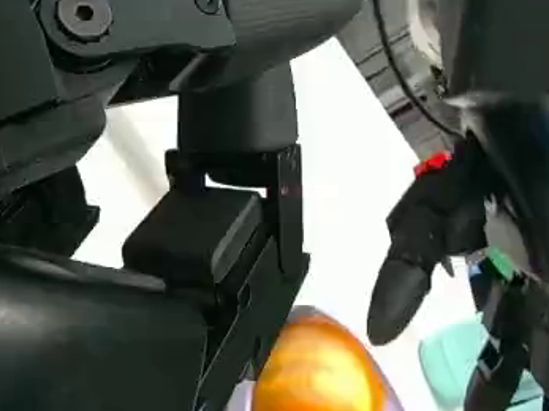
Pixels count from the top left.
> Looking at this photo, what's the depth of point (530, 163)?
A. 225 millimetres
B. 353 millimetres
A
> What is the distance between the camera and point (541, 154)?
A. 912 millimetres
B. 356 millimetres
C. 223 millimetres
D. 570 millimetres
C
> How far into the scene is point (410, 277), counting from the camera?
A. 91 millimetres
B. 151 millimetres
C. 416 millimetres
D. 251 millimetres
D
